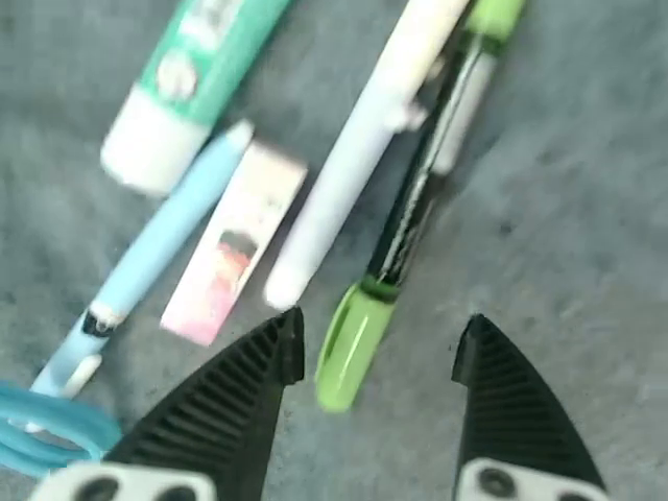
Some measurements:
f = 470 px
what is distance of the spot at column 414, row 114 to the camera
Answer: 12.8 centimetres
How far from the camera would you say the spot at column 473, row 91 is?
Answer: 12.4 centimetres
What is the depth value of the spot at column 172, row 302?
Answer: 13.6 centimetres
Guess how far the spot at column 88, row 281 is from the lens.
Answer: 15.0 centimetres
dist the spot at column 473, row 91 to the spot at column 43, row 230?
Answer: 13.2 centimetres
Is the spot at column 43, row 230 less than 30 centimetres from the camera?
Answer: yes
